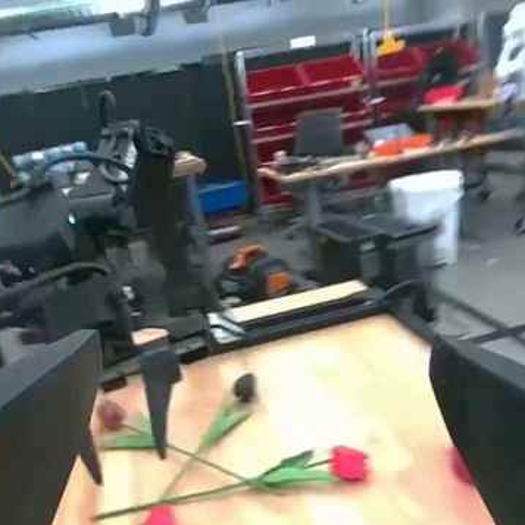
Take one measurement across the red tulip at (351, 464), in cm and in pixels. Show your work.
Real size ~ 4.2 cm
Edge pixels: (331, 460), (368, 468)
Size in pixels = sqrt((368 - 331)**2 + (468 - 460)**2) = 38 px
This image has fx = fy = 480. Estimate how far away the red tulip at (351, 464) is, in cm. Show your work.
Distance = focal length * real size / size in pixels = 480 * 4.2 / 38 = 53.1 cm
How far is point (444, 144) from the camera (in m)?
3.442
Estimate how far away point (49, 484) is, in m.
0.082
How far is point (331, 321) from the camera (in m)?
0.914
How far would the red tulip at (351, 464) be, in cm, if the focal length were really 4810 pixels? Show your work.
Distance = focal length * real size / size in pixels = 4810 * 4.2 / 38 = 531.6 cm
